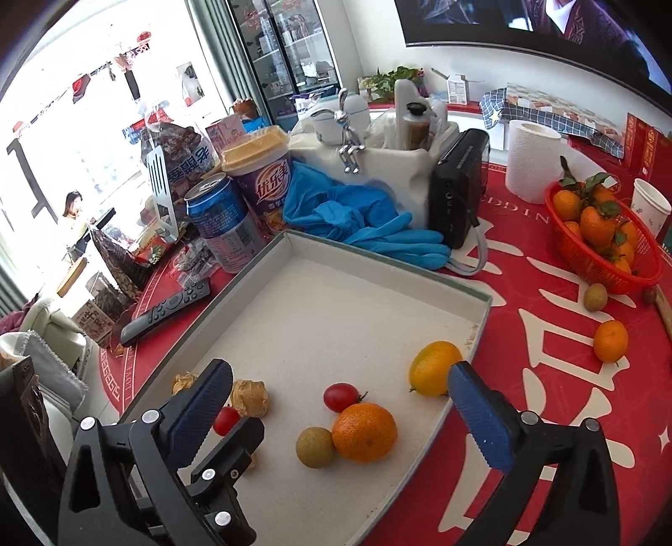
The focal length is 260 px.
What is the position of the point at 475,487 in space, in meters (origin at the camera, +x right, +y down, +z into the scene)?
(0.086, 0.126, 0.110)

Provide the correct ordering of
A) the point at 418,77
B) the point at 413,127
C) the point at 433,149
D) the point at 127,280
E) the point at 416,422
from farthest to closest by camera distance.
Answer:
1. the point at 418,77
2. the point at 127,280
3. the point at 433,149
4. the point at 413,127
5. the point at 416,422

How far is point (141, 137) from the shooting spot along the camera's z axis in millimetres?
280

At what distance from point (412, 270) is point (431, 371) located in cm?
8.3

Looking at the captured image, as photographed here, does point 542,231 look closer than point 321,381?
No

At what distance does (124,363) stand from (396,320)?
1.147 feet

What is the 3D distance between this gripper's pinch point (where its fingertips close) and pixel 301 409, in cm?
7.4

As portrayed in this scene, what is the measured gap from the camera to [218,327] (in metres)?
0.230

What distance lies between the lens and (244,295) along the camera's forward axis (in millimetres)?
247

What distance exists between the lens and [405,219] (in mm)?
224

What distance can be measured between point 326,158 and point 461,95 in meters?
1.540

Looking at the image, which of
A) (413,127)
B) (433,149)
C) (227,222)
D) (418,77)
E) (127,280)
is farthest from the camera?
(418,77)

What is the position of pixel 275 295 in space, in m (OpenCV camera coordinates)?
(-0.063, 0.008, 0.254)

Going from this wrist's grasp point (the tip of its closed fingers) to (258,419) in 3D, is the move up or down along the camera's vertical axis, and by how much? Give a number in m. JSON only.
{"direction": "down", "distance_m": 0.037}

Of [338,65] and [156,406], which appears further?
[338,65]

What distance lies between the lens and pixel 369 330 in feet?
0.671

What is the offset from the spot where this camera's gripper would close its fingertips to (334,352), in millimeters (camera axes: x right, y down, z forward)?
(-4, 14, 69)

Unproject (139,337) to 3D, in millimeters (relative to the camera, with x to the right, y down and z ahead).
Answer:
(-262, 66, 262)

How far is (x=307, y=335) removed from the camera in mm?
215

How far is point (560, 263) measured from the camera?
0.197 meters

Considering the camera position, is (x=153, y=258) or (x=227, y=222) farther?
(x=153, y=258)

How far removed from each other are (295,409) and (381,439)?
75 mm

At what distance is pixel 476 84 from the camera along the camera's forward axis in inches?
41.65

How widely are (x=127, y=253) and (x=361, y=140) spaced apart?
45.1cm

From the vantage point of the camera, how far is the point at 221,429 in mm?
152

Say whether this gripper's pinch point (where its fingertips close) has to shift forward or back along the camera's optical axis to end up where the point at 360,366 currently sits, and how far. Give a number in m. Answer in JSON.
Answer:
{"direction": "forward", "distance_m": 0.057}

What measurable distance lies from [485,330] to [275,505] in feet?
0.670
